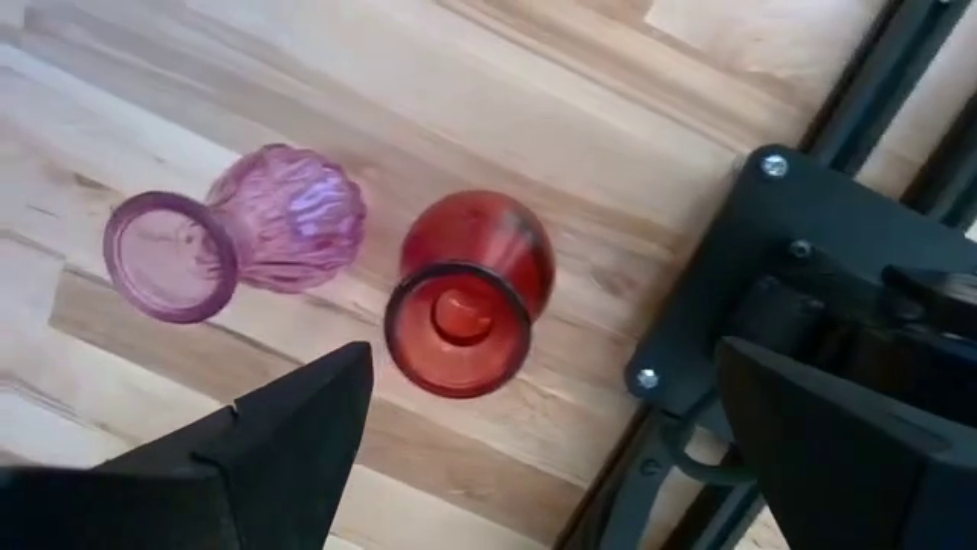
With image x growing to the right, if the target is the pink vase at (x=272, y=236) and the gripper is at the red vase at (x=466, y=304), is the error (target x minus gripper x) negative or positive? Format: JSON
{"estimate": "negative"}

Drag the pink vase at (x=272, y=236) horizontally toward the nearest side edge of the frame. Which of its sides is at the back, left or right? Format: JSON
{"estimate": "right"}

